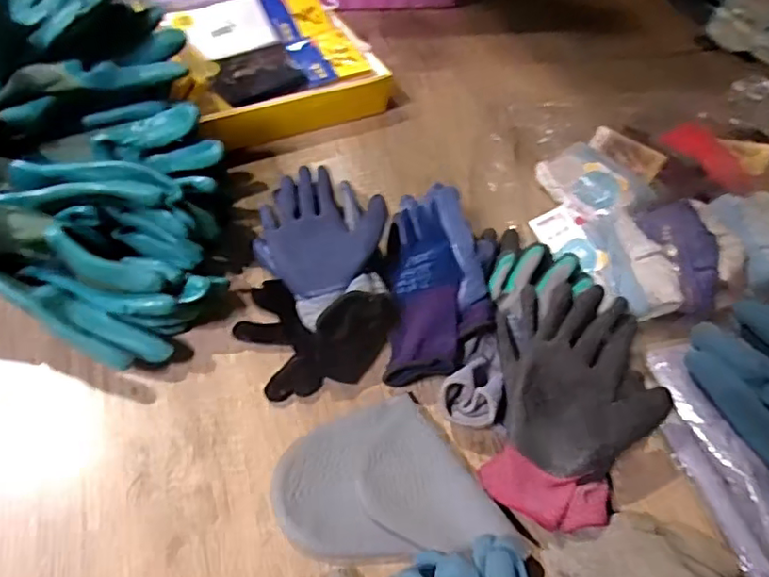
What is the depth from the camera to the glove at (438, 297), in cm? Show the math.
Edges: (439, 183), (432, 377)
True span across the view ≈ 18.9 cm
Span in pixels = √((439 − 432)² + (377 − 183)²) = 194 px
Focal length ≈ 590 px
Depth = focal length × true span ÷ span in pixels = 590 × 18.9 ÷ 194 = 57.5 cm
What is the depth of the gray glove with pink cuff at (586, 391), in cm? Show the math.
Edges: (568, 281), (568, 532)
True span across the view ≈ 21.0 cm
Span in pixels = 532 − 281 = 251 px
Depth = focal length × true span ÷ span in pixels = 590 × 21.0 ÷ 251 = 49.4 cm
